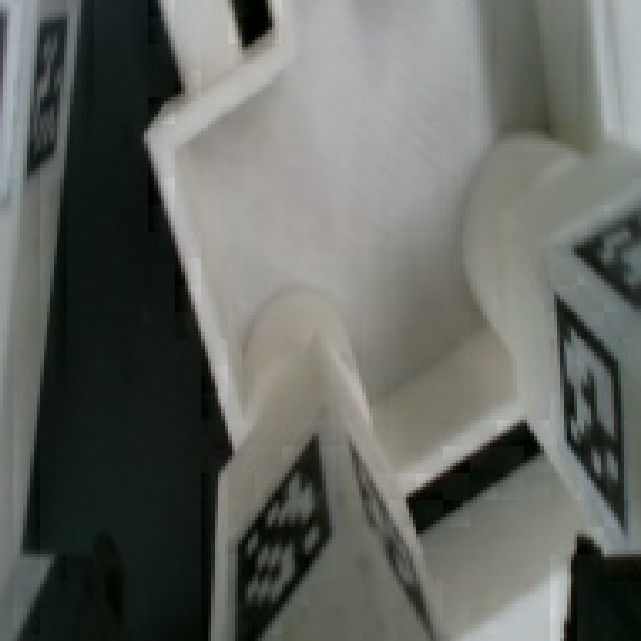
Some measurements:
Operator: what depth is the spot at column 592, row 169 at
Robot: ~122 millimeters
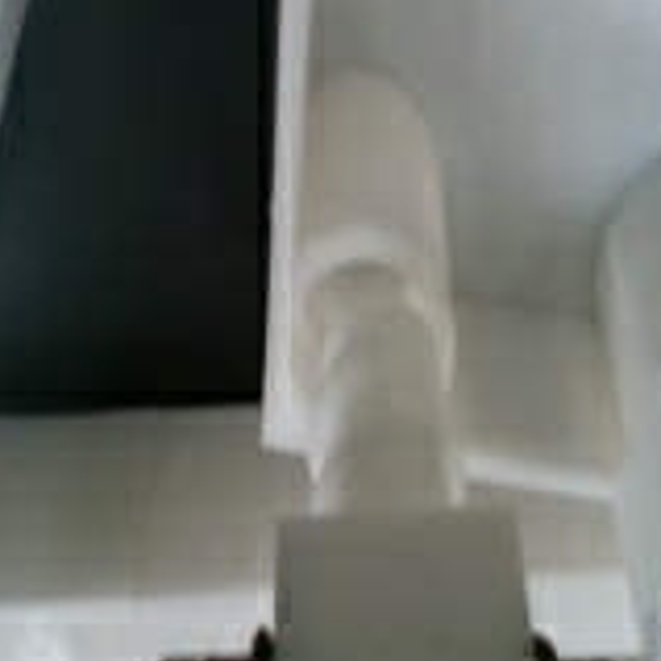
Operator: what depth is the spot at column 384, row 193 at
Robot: ~110 millimeters
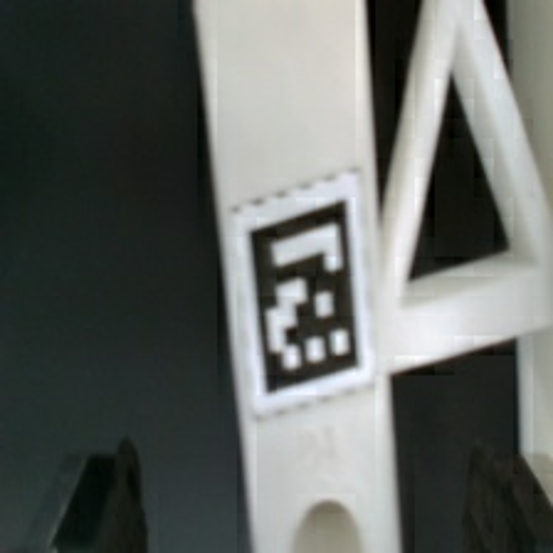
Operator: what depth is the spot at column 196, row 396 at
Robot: ~113 millimeters
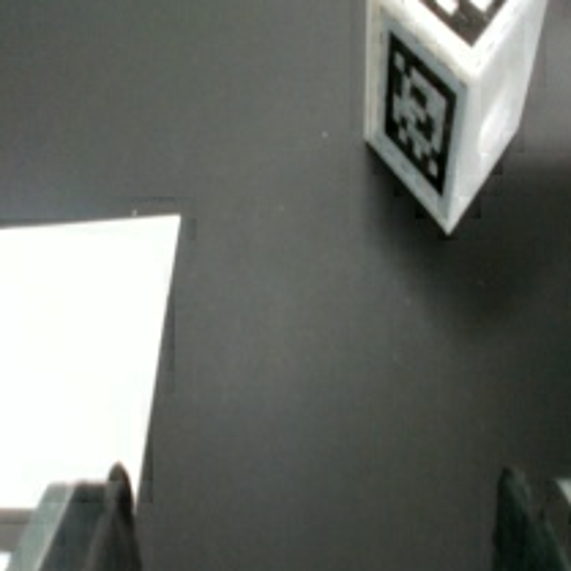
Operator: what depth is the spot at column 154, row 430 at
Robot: ~110 millimeters
